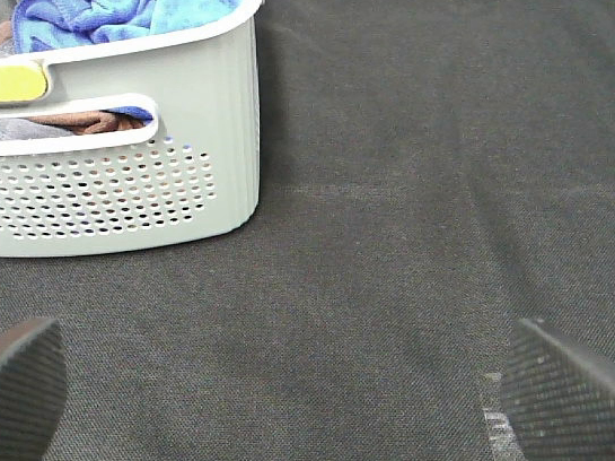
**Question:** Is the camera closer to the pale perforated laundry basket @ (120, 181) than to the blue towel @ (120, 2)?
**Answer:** Yes.

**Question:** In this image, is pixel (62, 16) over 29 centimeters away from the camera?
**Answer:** Yes.

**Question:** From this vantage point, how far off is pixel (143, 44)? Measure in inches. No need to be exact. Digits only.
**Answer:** 11

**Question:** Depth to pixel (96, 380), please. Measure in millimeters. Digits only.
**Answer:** 376

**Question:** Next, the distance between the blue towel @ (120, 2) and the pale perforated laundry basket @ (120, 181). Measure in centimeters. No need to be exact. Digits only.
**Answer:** 22

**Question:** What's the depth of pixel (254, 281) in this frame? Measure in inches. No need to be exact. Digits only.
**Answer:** 17

